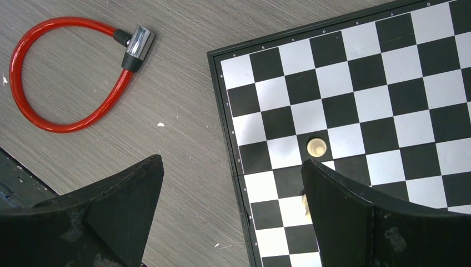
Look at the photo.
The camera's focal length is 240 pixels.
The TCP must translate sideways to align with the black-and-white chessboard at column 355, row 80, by 13.6 centimetres to the right.
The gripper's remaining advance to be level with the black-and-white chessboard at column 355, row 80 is 13.5 centimetres.
